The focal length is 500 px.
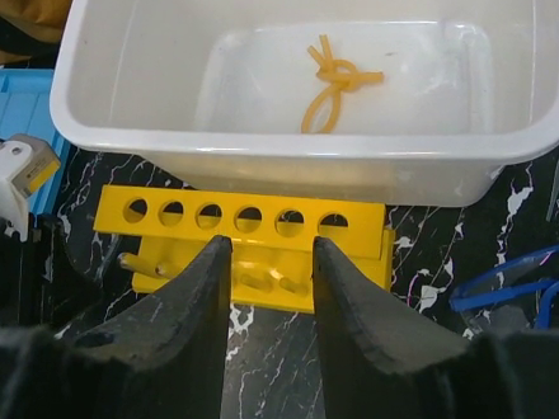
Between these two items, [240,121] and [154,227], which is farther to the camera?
[240,121]

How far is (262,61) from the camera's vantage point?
1.656 feet

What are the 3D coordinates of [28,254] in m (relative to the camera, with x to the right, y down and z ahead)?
(-0.182, 0.033, 0.361)

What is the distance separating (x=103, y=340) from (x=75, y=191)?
0.490 metres

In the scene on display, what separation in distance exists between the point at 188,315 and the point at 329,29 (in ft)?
1.490

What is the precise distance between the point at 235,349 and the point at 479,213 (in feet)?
0.781

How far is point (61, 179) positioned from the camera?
1.728 feet

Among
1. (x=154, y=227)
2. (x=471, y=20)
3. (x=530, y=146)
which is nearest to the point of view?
(x=530, y=146)

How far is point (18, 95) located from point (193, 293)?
1.879ft

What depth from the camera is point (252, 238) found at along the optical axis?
0.364 m

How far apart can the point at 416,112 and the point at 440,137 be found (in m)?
0.200

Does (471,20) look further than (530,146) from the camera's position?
Yes

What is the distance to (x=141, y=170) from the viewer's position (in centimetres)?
51.1

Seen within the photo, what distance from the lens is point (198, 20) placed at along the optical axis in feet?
1.589

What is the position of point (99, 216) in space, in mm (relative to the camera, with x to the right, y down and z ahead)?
(-145, 5, 402)

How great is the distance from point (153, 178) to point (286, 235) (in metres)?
0.200

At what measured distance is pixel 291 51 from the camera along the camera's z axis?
0.498 meters

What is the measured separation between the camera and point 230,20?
19.95 inches

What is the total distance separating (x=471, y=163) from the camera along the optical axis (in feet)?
0.853

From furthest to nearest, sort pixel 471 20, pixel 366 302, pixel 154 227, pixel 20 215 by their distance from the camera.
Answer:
pixel 471 20 → pixel 154 227 → pixel 20 215 → pixel 366 302

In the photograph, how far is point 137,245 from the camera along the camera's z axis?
19.24 inches

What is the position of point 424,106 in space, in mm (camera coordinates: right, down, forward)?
(133, -95, 450)

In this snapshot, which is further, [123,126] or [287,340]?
[287,340]
